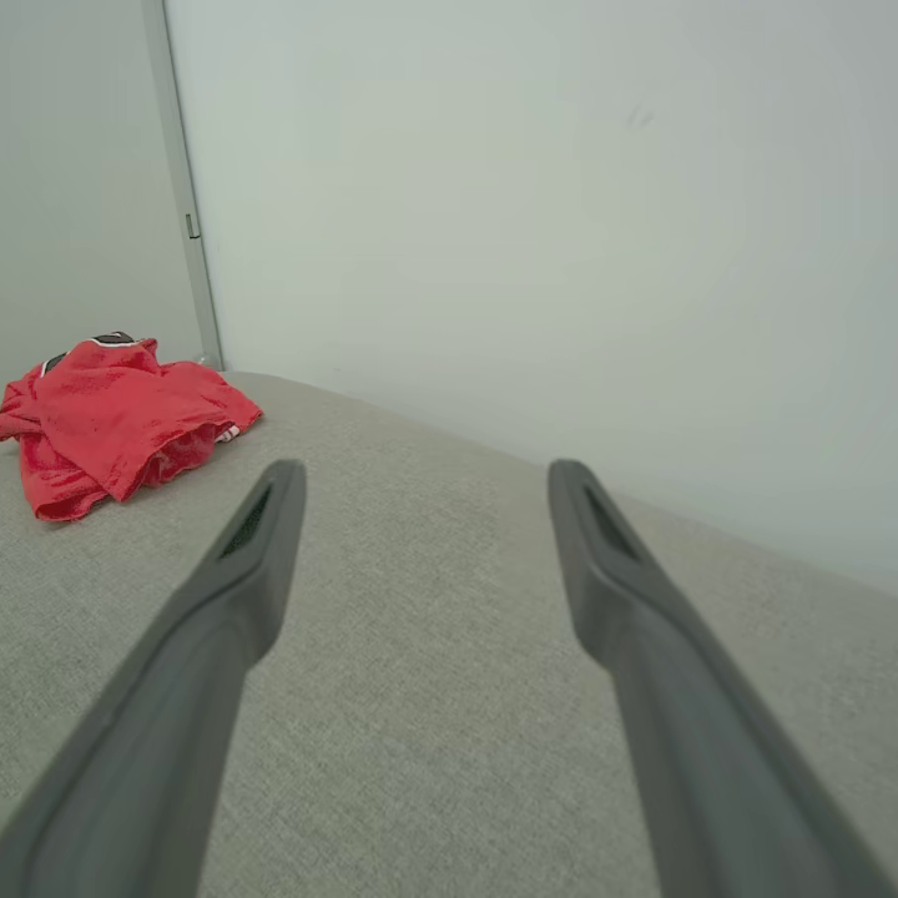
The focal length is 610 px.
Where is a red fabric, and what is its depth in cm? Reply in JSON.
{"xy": [117, 419], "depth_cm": 42.9}
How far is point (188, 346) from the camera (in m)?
0.989
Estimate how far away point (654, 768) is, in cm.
6.6
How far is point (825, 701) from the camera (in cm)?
27.7
